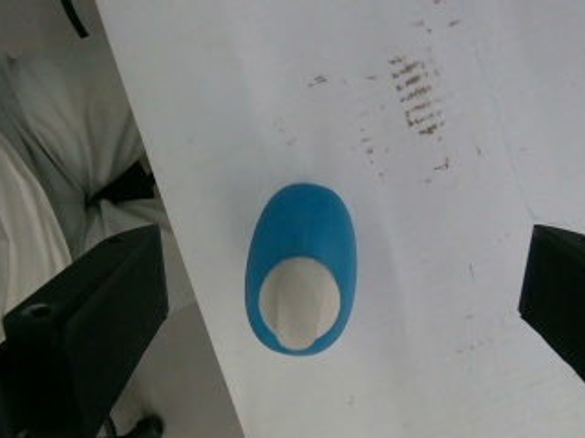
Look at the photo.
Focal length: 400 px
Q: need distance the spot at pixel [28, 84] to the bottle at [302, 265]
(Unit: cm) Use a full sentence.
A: The spot at pixel [28, 84] and the bottle at [302, 265] are 47.3 centimeters apart.
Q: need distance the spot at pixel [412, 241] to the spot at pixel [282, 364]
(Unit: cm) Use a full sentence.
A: The spot at pixel [412, 241] and the spot at pixel [282, 364] are 15.9 centimeters apart.
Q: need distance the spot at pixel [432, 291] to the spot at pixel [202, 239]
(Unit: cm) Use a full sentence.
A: The spot at pixel [432, 291] and the spot at pixel [202, 239] are 20.9 centimeters apart.
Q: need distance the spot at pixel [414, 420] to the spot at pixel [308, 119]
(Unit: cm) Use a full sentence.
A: The spot at pixel [414, 420] and the spot at pixel [308, 119] are 28.5 centimeters apart.
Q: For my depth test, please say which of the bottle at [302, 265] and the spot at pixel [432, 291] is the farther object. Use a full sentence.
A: Of the bottle at [302, 265] and the spot at pixel [432, 291], the more distant from the viewpoint is the spot at pixel [432, 291].
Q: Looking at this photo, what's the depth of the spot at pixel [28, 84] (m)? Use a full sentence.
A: The z-distance from the camera to the spot at pixel [28, 84] is 0.470 meters.
